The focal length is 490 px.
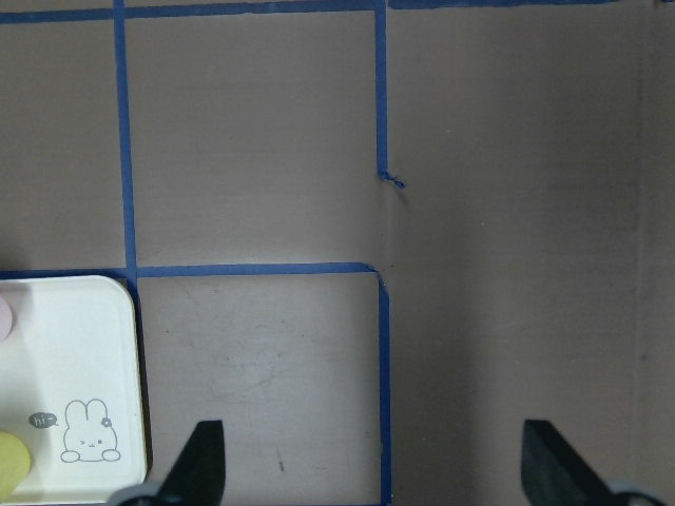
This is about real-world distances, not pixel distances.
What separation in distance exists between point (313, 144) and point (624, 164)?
288 millimetres

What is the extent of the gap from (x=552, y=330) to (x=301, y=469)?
0.910 feet

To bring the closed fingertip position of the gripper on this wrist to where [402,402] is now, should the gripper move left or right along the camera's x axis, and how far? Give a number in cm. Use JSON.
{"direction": "right", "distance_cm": 4.8}

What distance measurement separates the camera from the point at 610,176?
452 mm

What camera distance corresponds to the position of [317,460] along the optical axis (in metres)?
0.48

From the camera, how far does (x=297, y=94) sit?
45.1 centimetres

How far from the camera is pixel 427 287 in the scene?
463 millimetres

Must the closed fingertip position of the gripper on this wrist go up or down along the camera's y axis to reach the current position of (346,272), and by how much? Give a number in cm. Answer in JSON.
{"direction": "up", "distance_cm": 4.1}

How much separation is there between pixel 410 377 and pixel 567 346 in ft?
0.50

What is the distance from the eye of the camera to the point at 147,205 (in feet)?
1.52

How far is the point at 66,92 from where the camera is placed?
456 mm

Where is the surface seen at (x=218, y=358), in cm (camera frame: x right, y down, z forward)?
(-11.7, 10.1, 47.4)

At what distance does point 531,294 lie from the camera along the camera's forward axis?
46.1 cm

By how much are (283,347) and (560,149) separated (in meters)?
0.32

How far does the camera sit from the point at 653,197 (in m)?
0.45

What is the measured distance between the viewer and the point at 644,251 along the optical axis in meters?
0.46

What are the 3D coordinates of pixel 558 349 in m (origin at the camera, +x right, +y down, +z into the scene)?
(0.207, 0.090, 0.465)

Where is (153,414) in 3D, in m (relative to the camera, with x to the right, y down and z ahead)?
(-0.183, 0.157, 0.479)

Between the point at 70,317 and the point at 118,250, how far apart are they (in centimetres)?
8.1

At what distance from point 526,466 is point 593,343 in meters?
0.37

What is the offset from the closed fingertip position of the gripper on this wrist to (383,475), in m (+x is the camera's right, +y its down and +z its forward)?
(0.030, 0.159, 0.318)

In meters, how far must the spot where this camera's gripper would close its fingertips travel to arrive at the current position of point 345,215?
0.31
